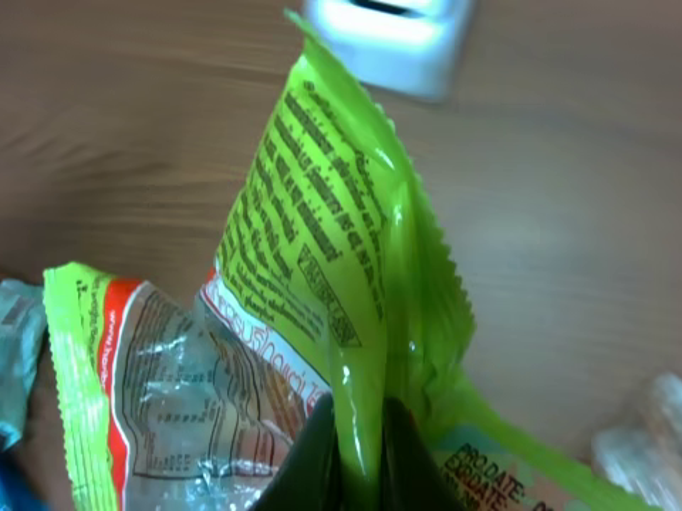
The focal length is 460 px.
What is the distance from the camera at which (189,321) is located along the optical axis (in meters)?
0.140

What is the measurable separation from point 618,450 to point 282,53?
0.382 metres

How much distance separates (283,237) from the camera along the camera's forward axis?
111 mm

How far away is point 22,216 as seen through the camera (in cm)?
40.8

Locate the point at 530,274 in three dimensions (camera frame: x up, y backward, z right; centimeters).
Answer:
(-1.3, -31.5, 13.2)

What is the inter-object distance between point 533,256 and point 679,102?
149 mm

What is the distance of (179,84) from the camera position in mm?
396

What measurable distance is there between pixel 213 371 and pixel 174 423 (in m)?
0.017

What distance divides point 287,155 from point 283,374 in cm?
5.5

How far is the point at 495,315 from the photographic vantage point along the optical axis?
1.035 ft

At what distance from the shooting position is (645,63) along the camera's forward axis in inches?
12.57

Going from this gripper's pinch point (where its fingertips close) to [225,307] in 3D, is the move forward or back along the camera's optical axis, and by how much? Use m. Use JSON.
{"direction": "forward", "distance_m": 0.037}

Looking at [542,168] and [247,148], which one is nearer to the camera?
[542,168]

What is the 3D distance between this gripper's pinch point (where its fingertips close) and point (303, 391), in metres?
0.024

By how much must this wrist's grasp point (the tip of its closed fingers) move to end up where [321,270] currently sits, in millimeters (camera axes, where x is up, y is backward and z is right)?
(31, -5, -8)

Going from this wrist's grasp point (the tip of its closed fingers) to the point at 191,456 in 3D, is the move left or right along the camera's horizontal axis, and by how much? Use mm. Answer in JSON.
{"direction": "left", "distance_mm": 44}

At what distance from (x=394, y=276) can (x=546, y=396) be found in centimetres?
25.5

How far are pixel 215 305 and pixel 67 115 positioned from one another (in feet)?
1.225

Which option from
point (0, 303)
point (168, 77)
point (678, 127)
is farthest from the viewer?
point (168, 77)

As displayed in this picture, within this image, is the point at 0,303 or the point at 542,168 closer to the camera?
the point at 542,168

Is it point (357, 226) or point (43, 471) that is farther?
point (43, 471)

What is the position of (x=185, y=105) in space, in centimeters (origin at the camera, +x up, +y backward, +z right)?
(12.6, -39.1, -13.0)

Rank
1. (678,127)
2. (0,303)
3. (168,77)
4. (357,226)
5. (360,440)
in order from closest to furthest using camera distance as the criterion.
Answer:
(360,440) < (357,226) < (678,127) < (0,303) < (168,77)

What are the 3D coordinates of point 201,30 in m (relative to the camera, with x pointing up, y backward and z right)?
(0.194, -0.400, -0.120)

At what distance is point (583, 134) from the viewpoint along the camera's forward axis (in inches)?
12.64

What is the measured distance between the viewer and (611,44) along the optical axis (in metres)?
0.326

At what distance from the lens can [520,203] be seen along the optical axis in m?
0.323
